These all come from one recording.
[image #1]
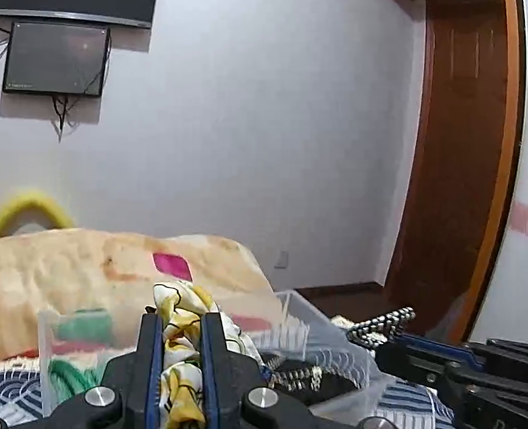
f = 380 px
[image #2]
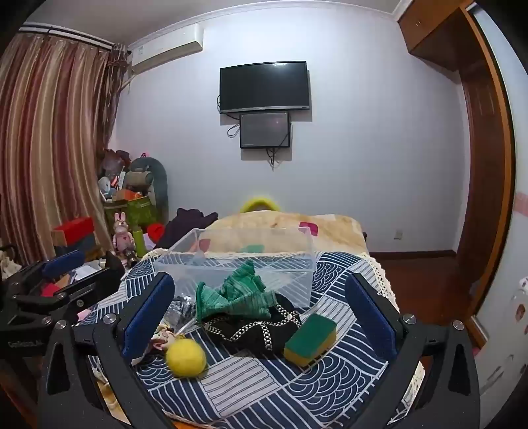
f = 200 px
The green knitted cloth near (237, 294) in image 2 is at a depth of 0.24 meters.
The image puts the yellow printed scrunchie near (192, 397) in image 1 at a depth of 0.09 meters.
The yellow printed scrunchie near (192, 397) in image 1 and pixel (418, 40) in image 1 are 2.66 meters apart.
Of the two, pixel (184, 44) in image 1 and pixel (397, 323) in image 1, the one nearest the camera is pixel (397, 323) in image 1.
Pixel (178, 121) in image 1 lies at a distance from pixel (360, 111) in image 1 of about 1.09 meters.
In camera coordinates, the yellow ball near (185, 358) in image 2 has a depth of 0.17 meters.
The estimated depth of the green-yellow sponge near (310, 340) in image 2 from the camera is 0.19 meters.
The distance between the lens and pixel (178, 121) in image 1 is 1.54 meters.
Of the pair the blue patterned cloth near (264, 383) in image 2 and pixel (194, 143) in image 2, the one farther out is pixel (194, 143) in image 2.
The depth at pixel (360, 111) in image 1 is 2.07 meters.
